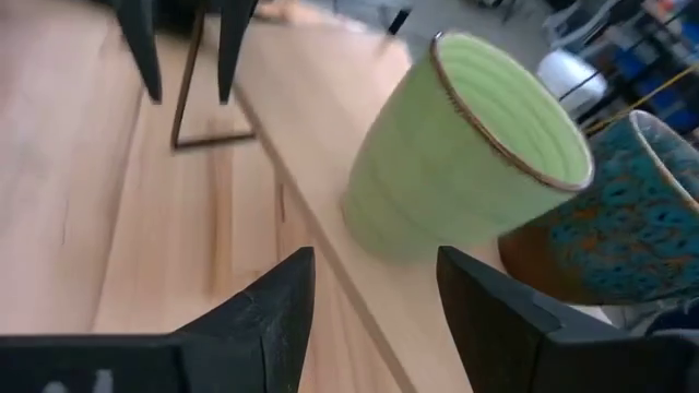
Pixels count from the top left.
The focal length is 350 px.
end effector to the teal patterned pot at (x=605, y=251) axial (cm)	7
lateral correction for the teal patterned pot at (x=605, y=251) (cm)	right by 13
in-plane offset from the gripper's centerline to the green mug (cm)	right by 4 and up by 2
